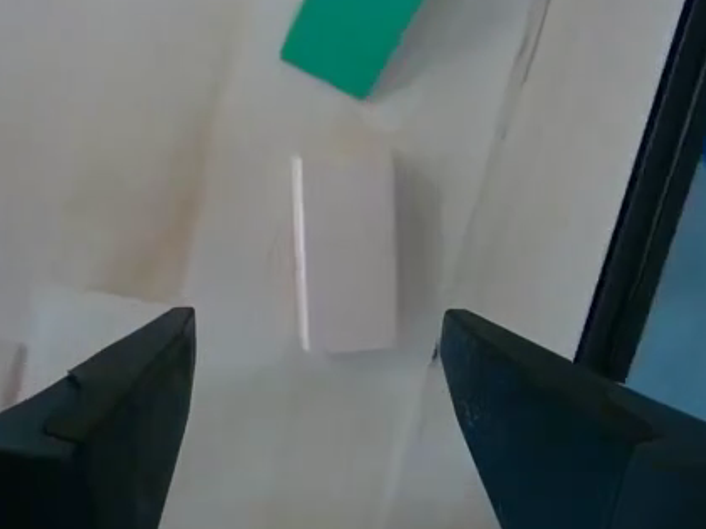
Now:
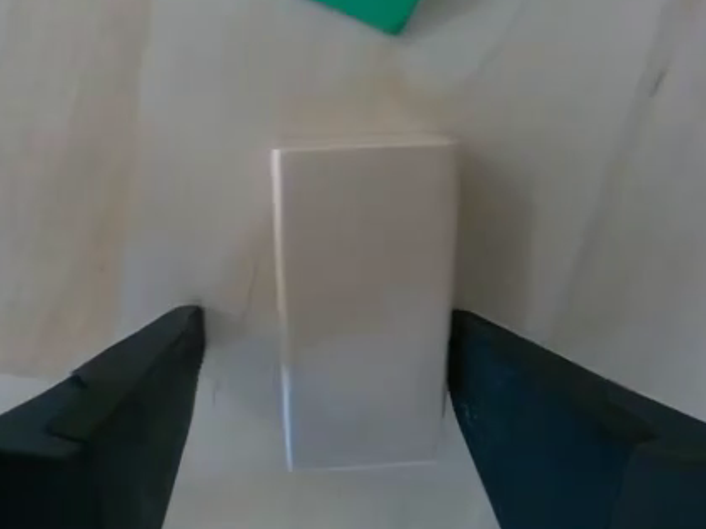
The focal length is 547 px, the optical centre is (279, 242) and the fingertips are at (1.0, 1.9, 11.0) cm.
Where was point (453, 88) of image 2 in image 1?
[393, 130]
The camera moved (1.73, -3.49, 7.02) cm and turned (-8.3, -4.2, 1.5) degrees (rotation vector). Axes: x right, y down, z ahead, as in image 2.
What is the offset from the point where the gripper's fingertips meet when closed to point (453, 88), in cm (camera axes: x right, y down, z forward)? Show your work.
Same point in image 1: (393, 130)
Lens distortion: small
With the camera's turn undone = (393, 130) rotated by (8.3, 4.2, -1.5) degrees = (437, 38)
Shift in y = 38 - 88 = -50 px
Pixels from centre = 38 - 242 = -204 px
Depth = (focal length * move down - pixels from centre * move ahead) / shift = (547 * (-3.49) - (-204) * 7.02) / (-50) = (-1909.03 - (-1432.08)) / (-50) = -476.95 / (-50) = 9.5 cm
Right of the camera = (x - centre x) * depth / focal length = (453 - 279) * 9.5 / 547 = 3.0 cm
Down from the camera = (y - centre y) * depth / focal length = (88 - 242) * 9.5 / 547 = -2.7 cm
Offset = (right, down, depth) - fingertips = (3.0, -2.7, 9.5) - (1.0, 1.9, 11.0) = (2.0, -4.6, -1.5) cm
Between the fingers? no
